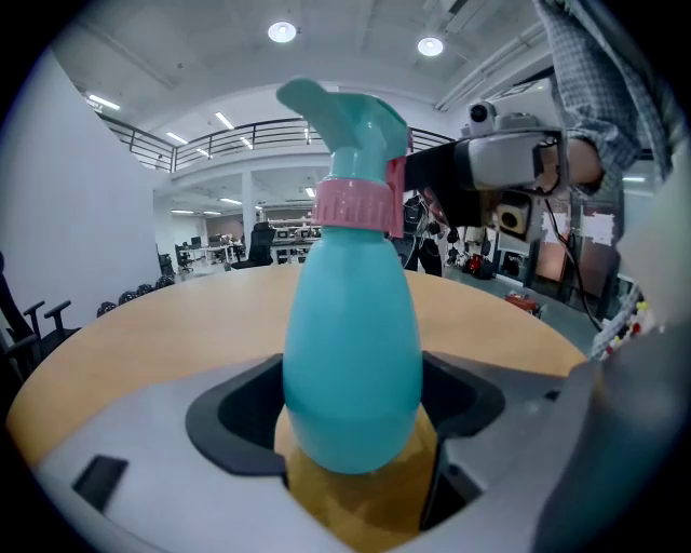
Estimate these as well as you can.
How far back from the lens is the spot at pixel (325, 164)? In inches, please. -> Maybe 112.5 in.
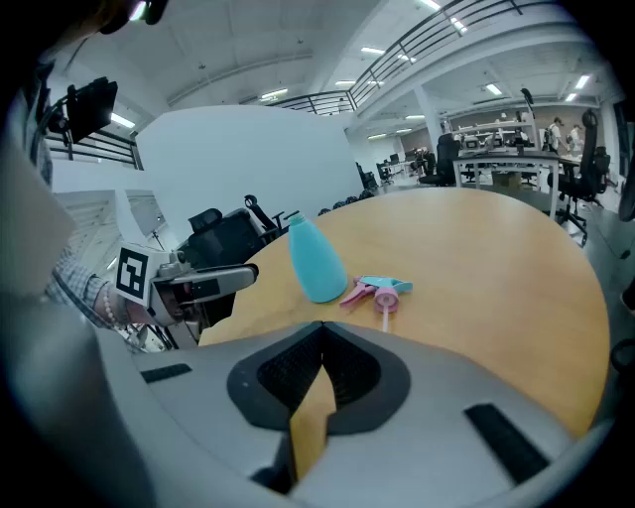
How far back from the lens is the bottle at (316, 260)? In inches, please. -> Maybe 7.7 in.
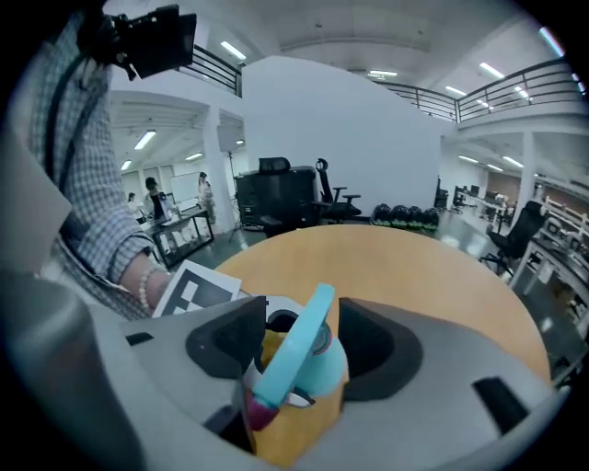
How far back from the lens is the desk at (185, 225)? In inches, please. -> Maybe 75.8 in.
